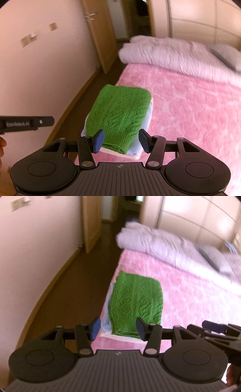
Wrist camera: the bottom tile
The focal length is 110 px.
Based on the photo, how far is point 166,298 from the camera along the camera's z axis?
60.7 centimetres

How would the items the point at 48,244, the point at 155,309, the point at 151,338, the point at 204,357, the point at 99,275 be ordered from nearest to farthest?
the point at 204,357
the point at 151,338
the point at 155,309
the point at 48,244
the point at 99,275

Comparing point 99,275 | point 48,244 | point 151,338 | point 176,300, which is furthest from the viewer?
point 99,275

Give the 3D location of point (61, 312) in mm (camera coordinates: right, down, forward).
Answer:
(-608, 199, 1073)

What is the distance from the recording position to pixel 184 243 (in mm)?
942

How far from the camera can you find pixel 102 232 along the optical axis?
7.702 feet

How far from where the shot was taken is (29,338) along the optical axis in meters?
0.816

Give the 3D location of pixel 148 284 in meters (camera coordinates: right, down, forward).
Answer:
(0.129, -0.043, 0.477)

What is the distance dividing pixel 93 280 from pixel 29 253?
0.852m

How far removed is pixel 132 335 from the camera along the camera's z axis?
0.338 m

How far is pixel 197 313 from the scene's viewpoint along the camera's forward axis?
54.3 cm

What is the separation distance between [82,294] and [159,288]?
974 millimetres

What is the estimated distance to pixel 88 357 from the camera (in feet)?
0.186

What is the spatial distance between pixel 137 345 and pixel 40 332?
1.001m

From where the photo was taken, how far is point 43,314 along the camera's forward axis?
1.017 m

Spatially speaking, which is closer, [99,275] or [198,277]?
[198,277]

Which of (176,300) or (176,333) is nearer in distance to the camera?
(176,333)

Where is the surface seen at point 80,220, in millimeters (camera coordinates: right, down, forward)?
(-577, -1116, 1370)

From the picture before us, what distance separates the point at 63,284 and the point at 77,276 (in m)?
0.221

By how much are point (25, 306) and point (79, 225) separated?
1366 mm

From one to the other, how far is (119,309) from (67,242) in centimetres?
139.0

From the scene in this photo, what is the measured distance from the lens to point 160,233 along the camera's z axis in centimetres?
96.3

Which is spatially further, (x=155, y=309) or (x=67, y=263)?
(x=67, y=263)
